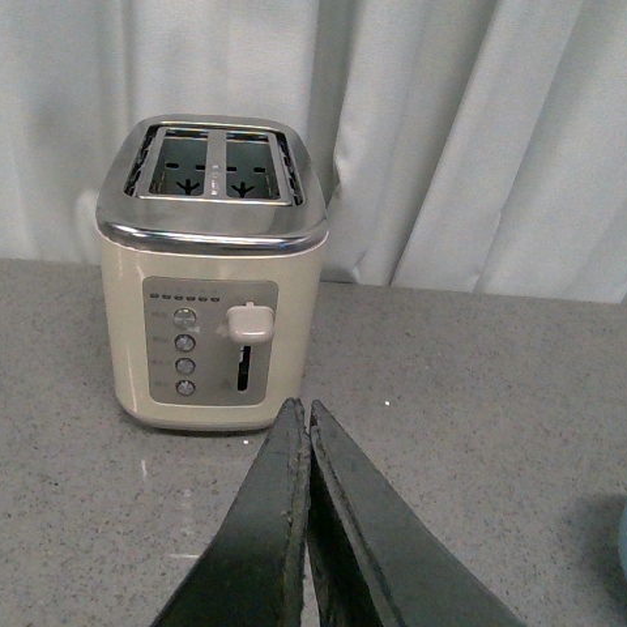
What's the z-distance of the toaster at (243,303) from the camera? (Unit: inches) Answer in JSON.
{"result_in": 12.9}
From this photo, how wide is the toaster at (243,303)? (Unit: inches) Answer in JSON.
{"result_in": 5.4}
